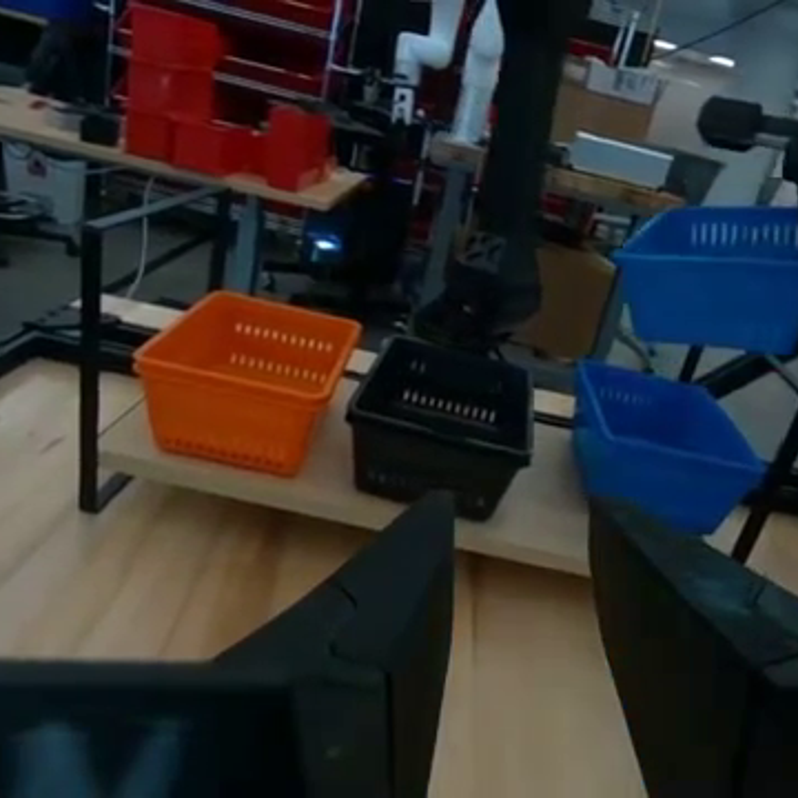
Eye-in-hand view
The straight-line distance between the gripper tips and the black basket @ 442,406 is 450 millimeters.
To center on the orange basket @ 205,375, the arm must translate left.
Measured against the claw, the blue basket @ 668,457 lies right.
Moving straight along its axis, the tool tip reaches the level of the blue basket @ 668,457 after 327 millimeters.
The distance from the camera to the orange basket @ 205,375 comes out to 410 millimeters.
